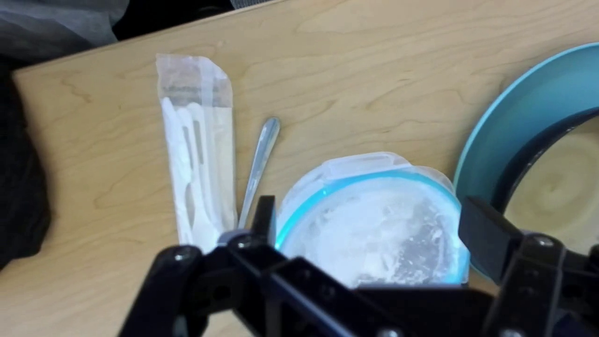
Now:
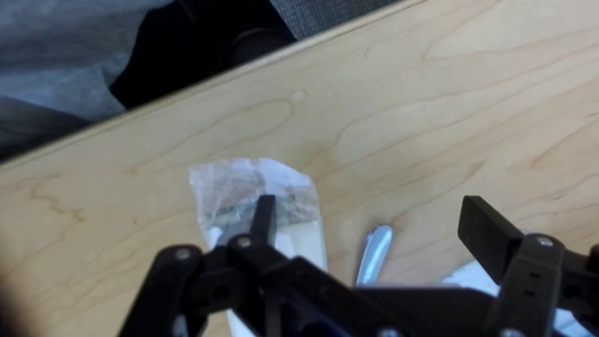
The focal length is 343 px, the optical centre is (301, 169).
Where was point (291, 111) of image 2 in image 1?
[215, 52]
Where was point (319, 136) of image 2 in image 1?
[232, 70]
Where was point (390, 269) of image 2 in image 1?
[276, 165]
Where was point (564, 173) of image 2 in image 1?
[389, 115]
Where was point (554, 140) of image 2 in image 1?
[380, 92]
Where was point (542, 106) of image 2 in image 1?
[371, 69]
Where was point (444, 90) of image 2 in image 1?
[309, 52]
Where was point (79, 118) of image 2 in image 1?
[90, 43]
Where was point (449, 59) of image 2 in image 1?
[311, 34]
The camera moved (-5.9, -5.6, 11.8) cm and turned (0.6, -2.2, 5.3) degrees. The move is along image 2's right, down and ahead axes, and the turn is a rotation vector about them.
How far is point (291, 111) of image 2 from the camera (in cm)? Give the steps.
Match in image 1: (215, 52)
Lens distortion: small
Without the rotation = (215, 52) rotated by (-0.6, 2.2, -5.3) degrees = (219, 65)
Parallax in x = 219 - 291 = -72 px
Pixels from centre = 219 - 301 = -82 px
Depth = (focal length * move right - pixels from centre * move ahead) / parallax = (343 * (-5.9) - (-82) * 11.8) / (-72) = (-2023.7 - (-967.6)) / (-72) = -1056.1 / (-72) = 14.7 cm
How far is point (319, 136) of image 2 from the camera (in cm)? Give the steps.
Match in image 1: (232, 70)
Lens distortion: small
Without the rotation = (232, 70) rotated by (-0.6, 2.2, -5.3) degrees = (237, 81)
Parallax in x = 237 - 319 = -82 px
Pixels from centre = 237 - 301 = -64 px
Depth = (focal length * move right - pixels from centre * move ahead) / parallax = (343 * (-5.9) - (-64) * 11.8) / (-82) = (-2023.7 - (-755.2)) / (-82) = -1268.5 / (-82) = 15.5 cm
